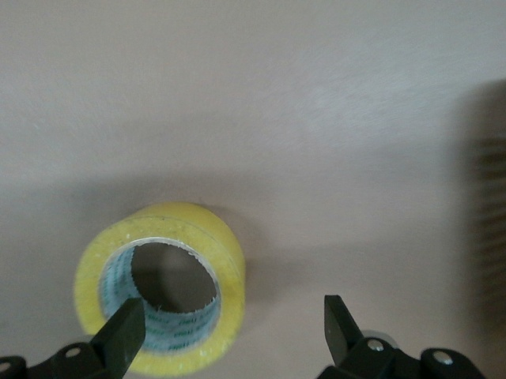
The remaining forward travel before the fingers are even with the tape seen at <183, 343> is 1.1in.
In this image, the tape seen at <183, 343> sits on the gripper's left.
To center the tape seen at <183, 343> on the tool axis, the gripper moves 1.4in left and 1.7in down.
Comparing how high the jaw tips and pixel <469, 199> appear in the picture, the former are lower.
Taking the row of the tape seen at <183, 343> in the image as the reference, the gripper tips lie above it.
